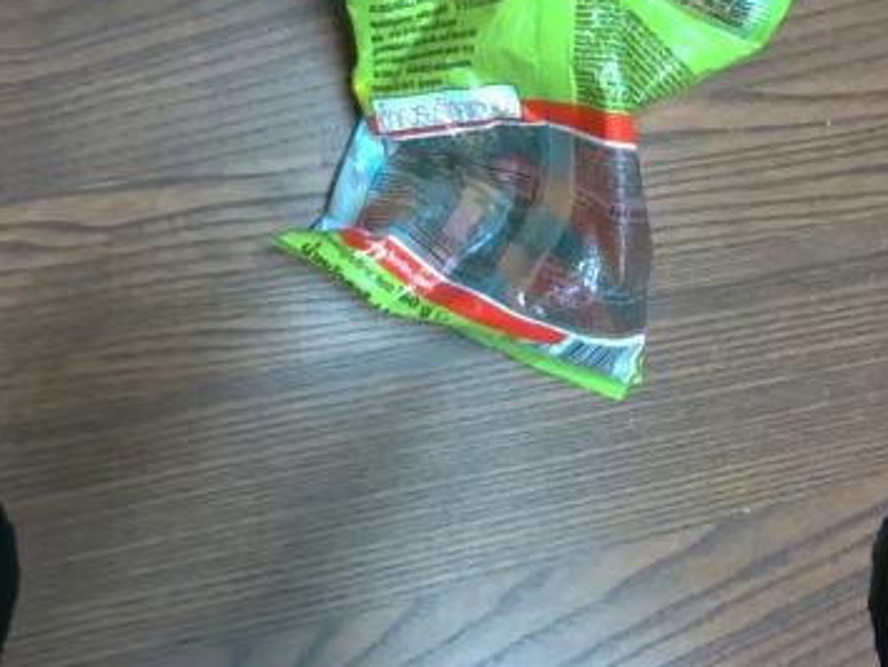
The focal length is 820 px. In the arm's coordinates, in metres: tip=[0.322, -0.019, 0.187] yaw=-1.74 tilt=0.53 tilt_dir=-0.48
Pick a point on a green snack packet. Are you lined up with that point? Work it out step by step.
Green snack packet: pixel (538, 18)
Going straight down, the gripper lands at: (331, 381)
Error right in the image ≈ 0.057 m
Error up in the image ≈ 0.114 m
Image right, in the arm's axes = (cos(yaw), sin(yaw)) = (cos(-1.74), sin(-1.74)) = (-0.168, -0.986)
Image up, in the arm's axes = (-sin(yaw), cos(yaw)) = (0.986, -0.168)
Move = error right × image right + error up × image up = 0.057 × (-0.168, -0.986) + 0.114 × (0.986, -0.168) = (0.103, -0.075) m
Goal = tip + move = (0.322, -0.019) + (0.103, -0.075) = (0.425, -0.094) m
Distance to move = √(0.103² + (-0.075)²) = 0.127 m
Lined up (within 0.02 m)? 0.127 ≥ 0.02, so no
